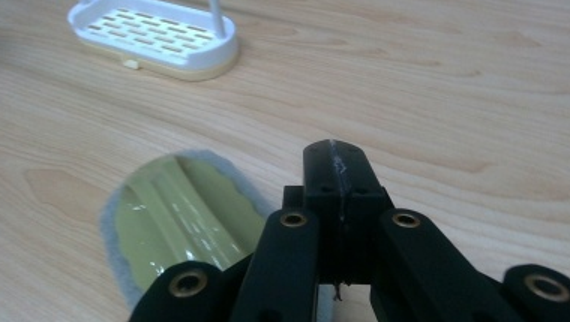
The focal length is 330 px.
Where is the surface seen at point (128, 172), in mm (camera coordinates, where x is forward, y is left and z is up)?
(219, 103, -8)

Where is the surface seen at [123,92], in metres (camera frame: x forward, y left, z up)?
(0.270, 0.132, 0.057)

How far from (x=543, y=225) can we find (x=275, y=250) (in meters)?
0.190

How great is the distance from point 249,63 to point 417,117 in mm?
148

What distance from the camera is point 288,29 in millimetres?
316

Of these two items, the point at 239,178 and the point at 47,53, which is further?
the point at 47,53

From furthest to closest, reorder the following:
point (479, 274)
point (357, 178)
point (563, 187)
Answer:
point (563, 187) > point (357, 178) > point (479, 274)

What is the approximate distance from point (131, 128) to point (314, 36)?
0.181 metres

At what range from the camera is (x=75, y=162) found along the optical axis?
0.744 feet

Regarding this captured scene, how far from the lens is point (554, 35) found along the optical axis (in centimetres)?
29.1

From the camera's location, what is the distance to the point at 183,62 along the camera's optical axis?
262mm

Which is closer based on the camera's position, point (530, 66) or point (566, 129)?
point (566, 129)

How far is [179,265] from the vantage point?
0.214 feet

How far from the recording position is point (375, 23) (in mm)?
317

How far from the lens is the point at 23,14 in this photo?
36.0 cm

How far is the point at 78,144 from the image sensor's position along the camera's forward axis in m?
0.237

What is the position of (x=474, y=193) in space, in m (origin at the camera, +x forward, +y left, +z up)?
(0.195, -0.117, -0.020)

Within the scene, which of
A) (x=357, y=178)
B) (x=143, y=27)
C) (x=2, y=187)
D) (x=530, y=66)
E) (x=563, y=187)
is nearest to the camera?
(x=357, y=178)

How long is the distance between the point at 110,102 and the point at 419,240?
26.5cm

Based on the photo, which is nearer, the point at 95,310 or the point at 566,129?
the point at 95,310

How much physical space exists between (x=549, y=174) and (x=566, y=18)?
21.3 cm

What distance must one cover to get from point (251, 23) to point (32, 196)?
23.4cm

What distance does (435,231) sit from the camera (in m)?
0.070
